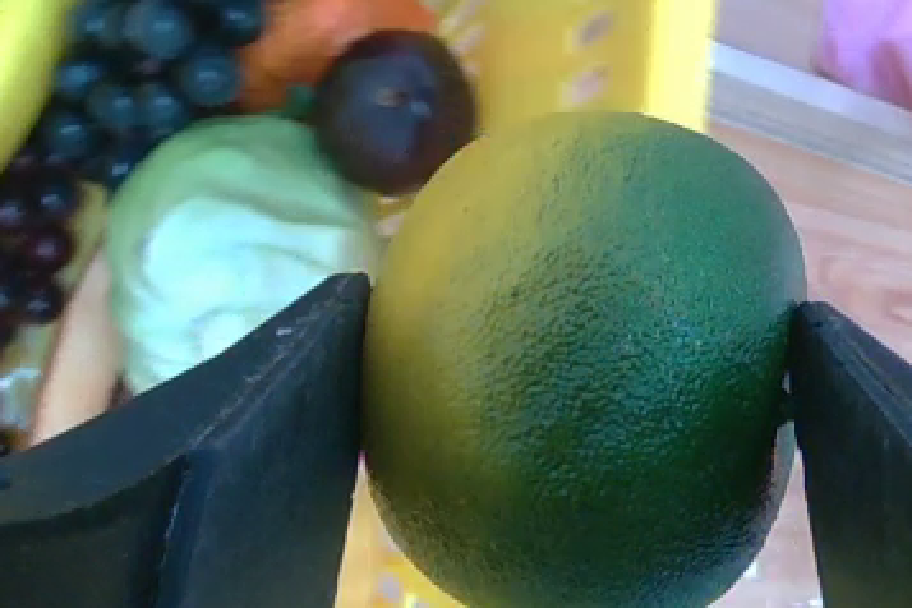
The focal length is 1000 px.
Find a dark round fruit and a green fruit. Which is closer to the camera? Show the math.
Dark round fruit: at (394, 111), depth: about 29.6 cm
Green fruit: at (581, 435), depth: about 11.6 cm
Comparison: 11.6 < 29.6
Closer to the camera: green fruit
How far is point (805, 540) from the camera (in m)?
0.47
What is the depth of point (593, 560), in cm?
11.8
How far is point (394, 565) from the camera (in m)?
0.29
